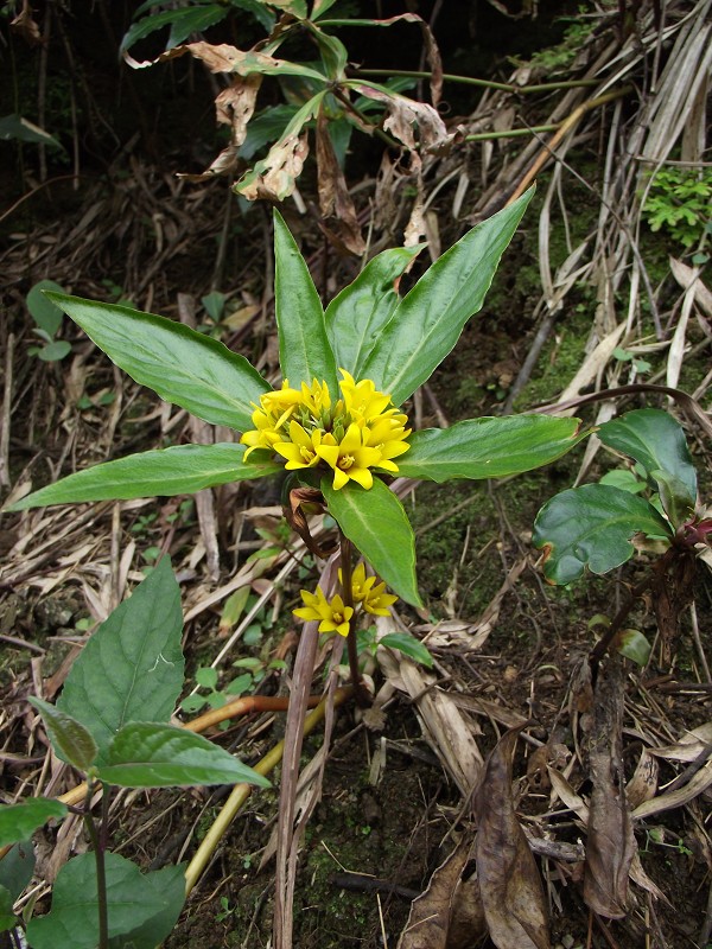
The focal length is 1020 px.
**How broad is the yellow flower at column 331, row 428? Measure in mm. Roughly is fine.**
About 58 mm across.

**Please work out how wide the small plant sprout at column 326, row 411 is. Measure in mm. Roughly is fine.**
Something like 222 mm.

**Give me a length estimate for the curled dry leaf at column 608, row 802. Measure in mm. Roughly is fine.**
It measures roughly 106 mm.

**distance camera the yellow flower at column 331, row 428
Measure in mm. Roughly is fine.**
Its depth is about 392 mm.

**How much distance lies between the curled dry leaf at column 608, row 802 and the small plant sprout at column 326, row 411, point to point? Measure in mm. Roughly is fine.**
The distance is about 200 mm.

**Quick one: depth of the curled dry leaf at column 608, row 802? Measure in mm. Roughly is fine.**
Around 423 mm.

